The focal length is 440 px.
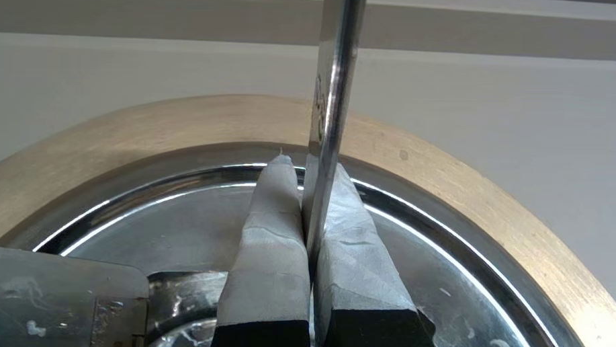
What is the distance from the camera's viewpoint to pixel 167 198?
176 mm

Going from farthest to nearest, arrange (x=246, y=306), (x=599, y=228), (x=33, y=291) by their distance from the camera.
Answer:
1. (x=599, y=228)
2. (x=33, y=291)
3. (x=246, y=306)

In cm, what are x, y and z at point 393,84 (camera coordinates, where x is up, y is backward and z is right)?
(5.0, -25.6, 4.8)

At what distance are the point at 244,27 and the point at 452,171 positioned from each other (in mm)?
129

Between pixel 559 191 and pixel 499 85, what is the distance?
2.87 inches

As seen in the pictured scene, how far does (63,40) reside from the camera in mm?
216

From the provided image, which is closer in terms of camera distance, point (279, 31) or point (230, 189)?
point (230, 189)

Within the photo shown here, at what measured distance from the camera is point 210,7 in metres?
0.221

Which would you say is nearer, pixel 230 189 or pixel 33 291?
pixel 33 291

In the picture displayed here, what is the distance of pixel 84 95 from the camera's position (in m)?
0.202

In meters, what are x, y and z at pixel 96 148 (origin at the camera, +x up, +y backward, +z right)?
(0.011, -0.180, -0.091)

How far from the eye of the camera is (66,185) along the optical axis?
0.166 m

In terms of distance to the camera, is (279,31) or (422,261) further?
(279,31)

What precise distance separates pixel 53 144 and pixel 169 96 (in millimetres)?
61

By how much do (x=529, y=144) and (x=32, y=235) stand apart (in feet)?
0.817

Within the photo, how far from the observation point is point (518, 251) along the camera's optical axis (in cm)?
20.2

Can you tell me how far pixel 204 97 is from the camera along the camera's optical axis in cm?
21.1

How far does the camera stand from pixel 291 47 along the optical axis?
25.1 centimetres

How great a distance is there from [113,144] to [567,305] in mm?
206

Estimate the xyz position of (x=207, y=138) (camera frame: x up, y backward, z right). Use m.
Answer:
(0.016, -0.196, -0.046)

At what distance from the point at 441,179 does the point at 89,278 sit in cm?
15.8

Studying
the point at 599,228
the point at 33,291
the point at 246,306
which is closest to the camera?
the point at 246,306

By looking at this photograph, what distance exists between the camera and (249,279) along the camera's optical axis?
0.278 ft
